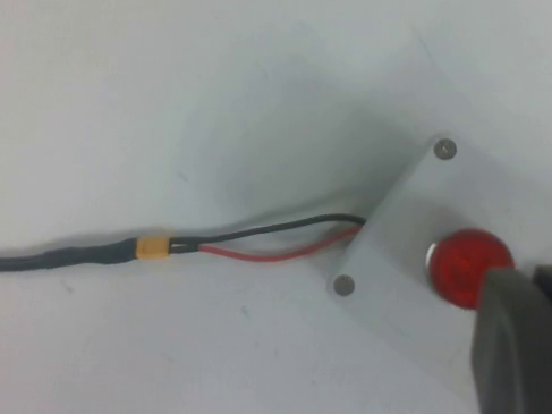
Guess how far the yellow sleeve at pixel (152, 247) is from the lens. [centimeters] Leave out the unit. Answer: 31.5
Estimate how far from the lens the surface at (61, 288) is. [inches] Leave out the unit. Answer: 12.9
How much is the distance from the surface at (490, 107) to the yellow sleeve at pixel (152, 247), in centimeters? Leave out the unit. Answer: 16.2
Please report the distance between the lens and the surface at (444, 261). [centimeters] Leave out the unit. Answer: 22.2
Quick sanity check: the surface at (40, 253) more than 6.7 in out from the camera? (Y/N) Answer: Y
